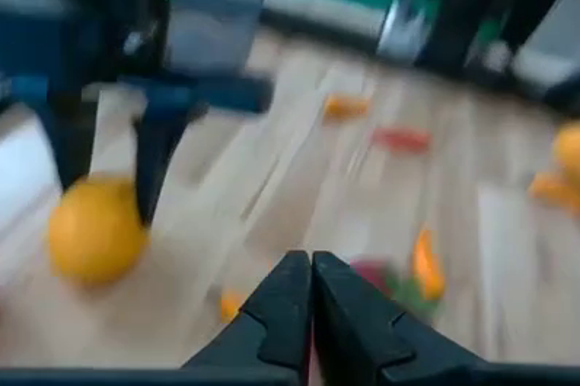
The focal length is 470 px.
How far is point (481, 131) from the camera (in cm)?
51.2
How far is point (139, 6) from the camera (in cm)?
23.0
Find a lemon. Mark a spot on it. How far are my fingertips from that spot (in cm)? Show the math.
Where the fingertips would meet: pixel (314, 275), depth ≈ 11.0 cm
Lemon: pixel (98, 230), depth ≈ 26.0 cm
Ahead = object depth − fingertip depth = 26.0 − 11.0 = 15.0 cm
Right of the fingertips ≈ -10.5 cm
Down from the fingertips ≈ 0.2 cm
Distance = √(ahead² + right² + down²) = √(15.0² + (-10.5)² + 0.2²) = 18.3 cm
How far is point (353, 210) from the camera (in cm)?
37.8
